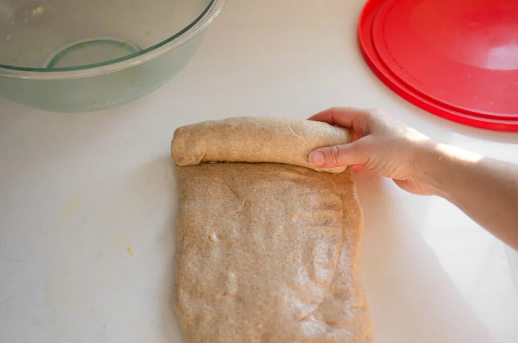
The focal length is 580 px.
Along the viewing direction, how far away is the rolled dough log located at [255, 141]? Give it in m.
Approx. 0.661 m

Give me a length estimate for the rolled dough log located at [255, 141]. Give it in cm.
Approx. 20.5 cm

